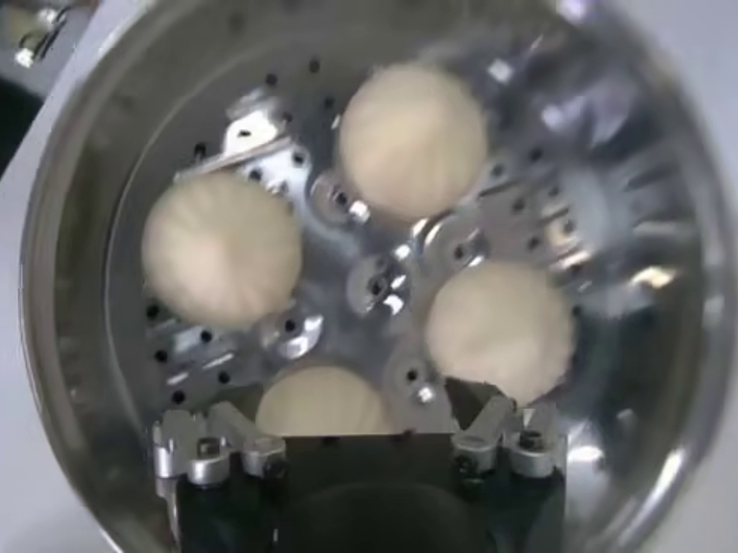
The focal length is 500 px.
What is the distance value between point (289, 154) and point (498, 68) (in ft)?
0.39

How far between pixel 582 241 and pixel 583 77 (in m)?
0.08

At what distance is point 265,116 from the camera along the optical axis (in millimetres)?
264

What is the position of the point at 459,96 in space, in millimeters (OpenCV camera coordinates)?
(40, -80, 224)

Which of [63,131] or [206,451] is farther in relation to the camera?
[63,131]

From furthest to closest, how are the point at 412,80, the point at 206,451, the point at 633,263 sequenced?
the point at 633,263
the point at 412,80
the point at 206,451

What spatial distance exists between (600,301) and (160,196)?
0.24 metres

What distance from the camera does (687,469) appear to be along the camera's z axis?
0.22m

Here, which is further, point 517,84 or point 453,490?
point 517,84

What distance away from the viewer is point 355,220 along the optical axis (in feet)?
0.87

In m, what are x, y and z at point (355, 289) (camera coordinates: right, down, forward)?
(-0.008, 0.007, 0.262)

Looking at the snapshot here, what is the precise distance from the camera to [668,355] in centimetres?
24.2

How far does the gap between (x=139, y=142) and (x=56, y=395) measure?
5.08 inches

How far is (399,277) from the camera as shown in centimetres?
26.1

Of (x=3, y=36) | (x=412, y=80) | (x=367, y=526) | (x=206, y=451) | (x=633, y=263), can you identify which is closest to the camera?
(x=367, y=526)

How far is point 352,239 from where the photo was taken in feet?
0.87

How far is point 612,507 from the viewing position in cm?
23.0

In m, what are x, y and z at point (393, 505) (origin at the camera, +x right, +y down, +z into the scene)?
(0.006, 0.059, 0.126)

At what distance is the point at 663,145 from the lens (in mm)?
230

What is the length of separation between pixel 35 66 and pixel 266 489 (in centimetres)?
102.6

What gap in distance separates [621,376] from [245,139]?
231 mm

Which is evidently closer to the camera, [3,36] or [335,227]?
[335,227]

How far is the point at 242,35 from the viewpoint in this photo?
0.804ft
